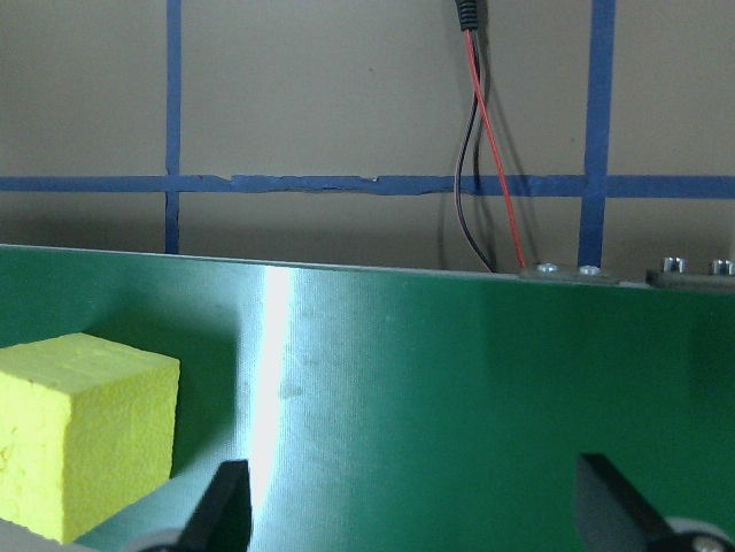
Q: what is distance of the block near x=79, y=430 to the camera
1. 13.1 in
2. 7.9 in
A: 2
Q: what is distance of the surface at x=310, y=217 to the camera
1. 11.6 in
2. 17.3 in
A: 1
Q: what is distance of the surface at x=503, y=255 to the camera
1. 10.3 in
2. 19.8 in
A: 1
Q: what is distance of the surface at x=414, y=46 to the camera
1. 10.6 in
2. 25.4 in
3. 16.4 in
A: 1
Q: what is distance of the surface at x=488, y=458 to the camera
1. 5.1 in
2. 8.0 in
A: 2
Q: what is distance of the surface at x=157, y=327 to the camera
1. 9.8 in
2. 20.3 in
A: 1
